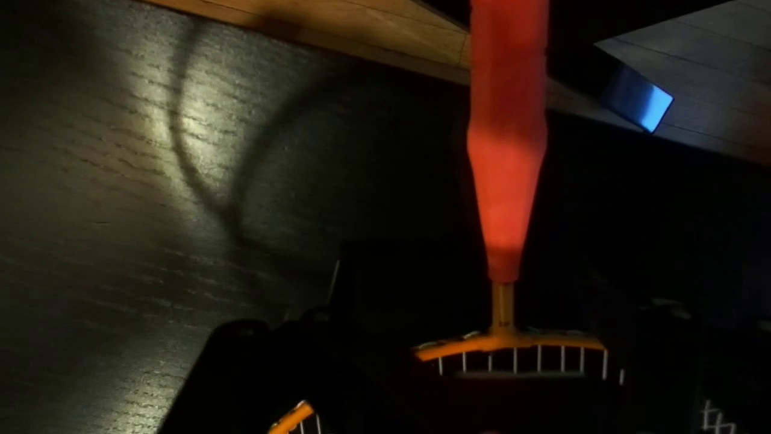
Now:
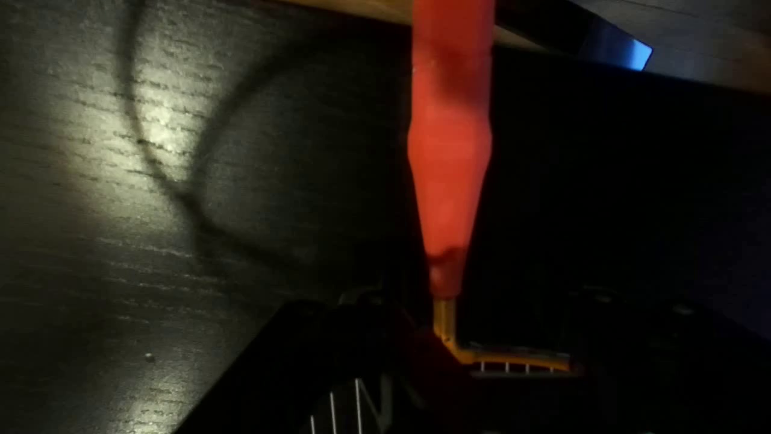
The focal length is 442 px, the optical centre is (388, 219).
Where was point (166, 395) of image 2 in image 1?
hidden
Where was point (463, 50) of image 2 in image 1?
moved
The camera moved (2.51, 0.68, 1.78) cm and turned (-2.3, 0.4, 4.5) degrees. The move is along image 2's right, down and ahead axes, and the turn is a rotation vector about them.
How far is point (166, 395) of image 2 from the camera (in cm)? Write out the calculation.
In image 1: hidden, so can't triangulate
Depth by eye ~ 17.6 cm
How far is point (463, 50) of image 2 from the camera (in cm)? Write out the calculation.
In image 1: it moved, so can't triangulate
Depth by eye ~ 12.6 cm
